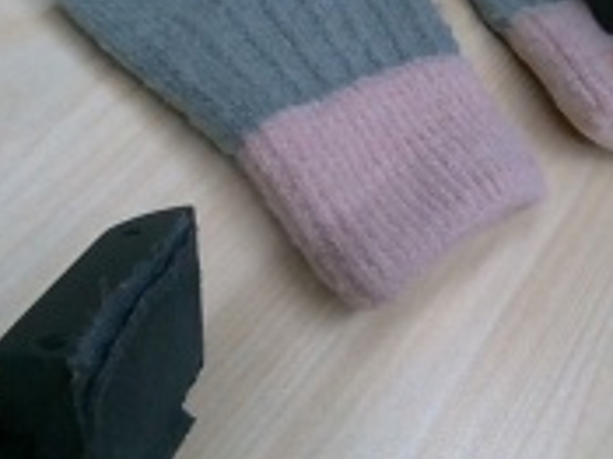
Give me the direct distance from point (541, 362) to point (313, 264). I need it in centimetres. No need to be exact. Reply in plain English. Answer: The Euclidean distance from point (541, 362) to point (313, 264) measures 7 centimeters.
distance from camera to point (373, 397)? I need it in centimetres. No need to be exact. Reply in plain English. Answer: Point (373, 397) is at a depth of 18 centimeters.
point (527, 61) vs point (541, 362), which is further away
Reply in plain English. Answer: Depth comparison of point (527, 61) and point (541, 362): the farther is point (527, 61).
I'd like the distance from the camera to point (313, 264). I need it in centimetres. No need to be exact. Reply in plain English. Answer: The distance between the lens and point (313, 264) is 18 centimeters.
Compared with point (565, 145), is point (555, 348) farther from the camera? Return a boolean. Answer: False
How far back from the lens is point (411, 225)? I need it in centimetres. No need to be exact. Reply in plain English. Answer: The camera sees point (411, 225) at a depth of 18 centimeters.
